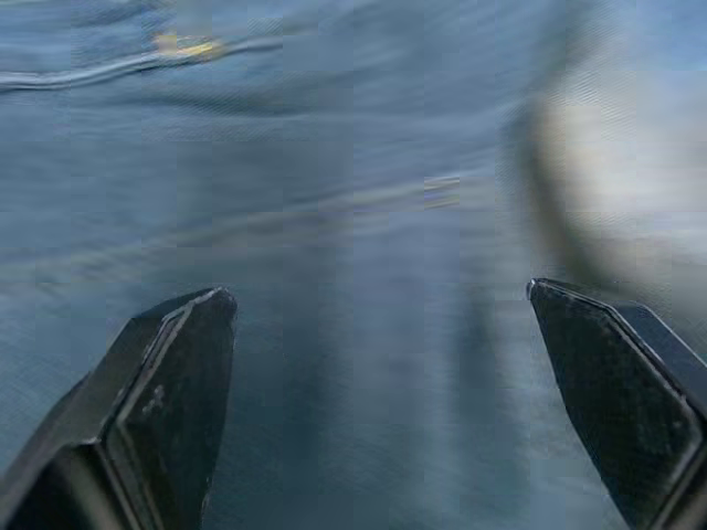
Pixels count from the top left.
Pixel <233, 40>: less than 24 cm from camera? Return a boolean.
True
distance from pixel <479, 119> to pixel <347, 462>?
Estimated: 11.3 cm.
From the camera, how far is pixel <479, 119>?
Close to 14.5 cm.
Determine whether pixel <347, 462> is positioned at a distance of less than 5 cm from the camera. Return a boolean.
False
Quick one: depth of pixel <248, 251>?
It's 12.6 cm away.
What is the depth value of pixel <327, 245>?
12.8 cm.
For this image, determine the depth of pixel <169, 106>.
14.0 cm from the camera.
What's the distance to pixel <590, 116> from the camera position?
14.4 cm or so.
